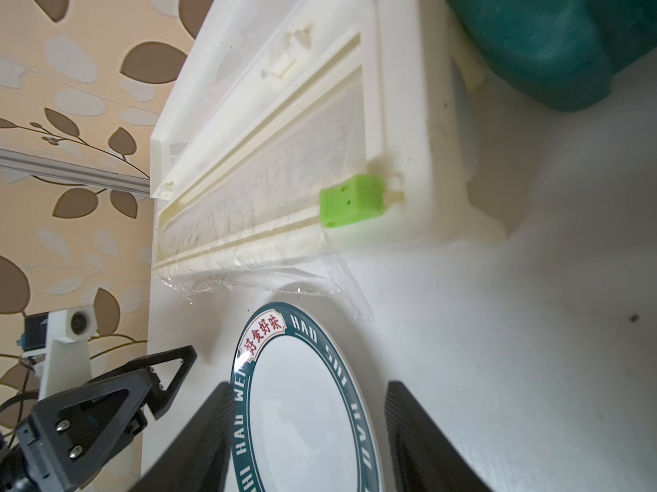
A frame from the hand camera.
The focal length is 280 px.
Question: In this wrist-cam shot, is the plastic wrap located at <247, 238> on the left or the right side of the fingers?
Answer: left

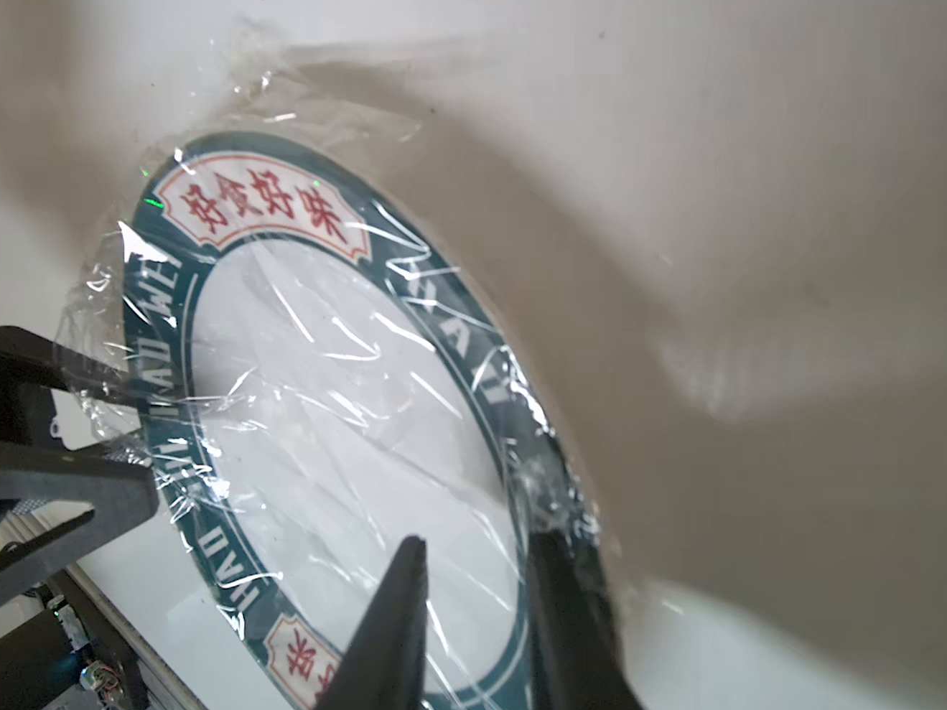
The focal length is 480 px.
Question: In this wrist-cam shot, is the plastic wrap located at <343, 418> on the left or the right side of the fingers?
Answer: left

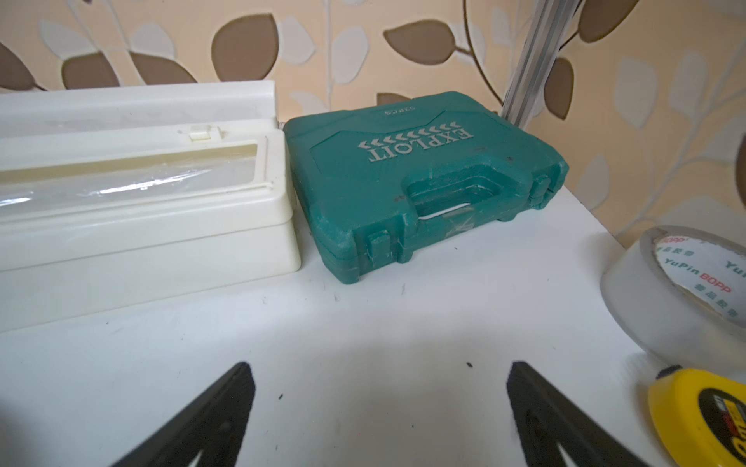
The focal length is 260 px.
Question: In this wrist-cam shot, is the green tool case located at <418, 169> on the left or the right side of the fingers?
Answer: right

